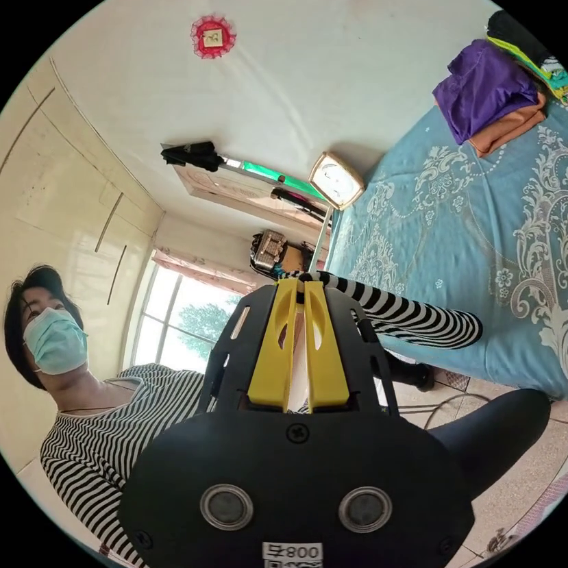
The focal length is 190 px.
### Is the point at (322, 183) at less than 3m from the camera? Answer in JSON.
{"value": true}

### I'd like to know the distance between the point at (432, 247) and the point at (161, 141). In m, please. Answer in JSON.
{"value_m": 2.40}

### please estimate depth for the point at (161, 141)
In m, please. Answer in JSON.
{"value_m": 1.42}

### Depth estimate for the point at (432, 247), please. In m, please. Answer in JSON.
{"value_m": 0.49}

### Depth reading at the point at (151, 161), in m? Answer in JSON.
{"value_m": 1.88}

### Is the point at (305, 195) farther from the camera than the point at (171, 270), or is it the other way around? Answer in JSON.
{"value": "point at (171, 270)"}

